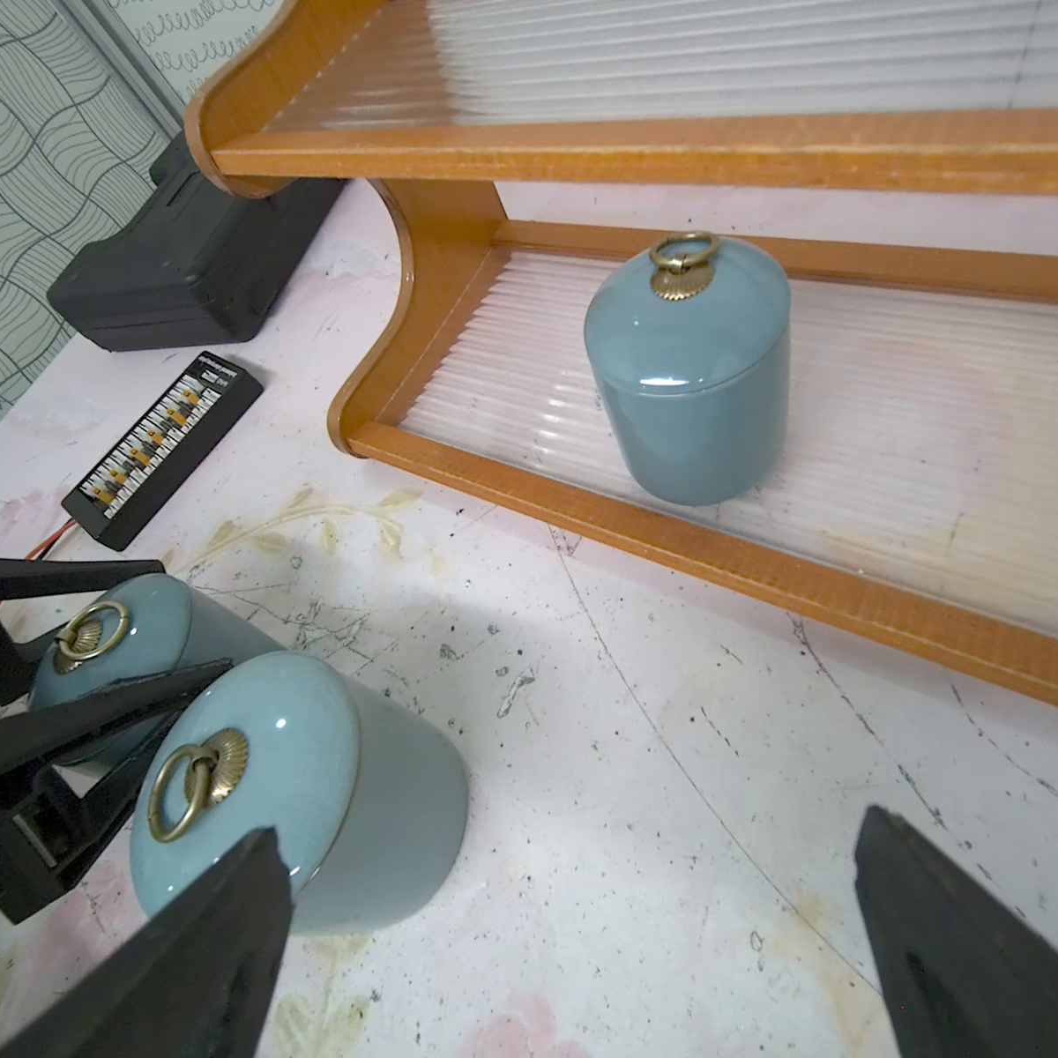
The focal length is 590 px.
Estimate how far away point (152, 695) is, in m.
0.211
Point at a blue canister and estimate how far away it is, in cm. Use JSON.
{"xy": [684, 328], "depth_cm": 20.1}
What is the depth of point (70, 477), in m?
0.463
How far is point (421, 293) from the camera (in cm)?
36.4
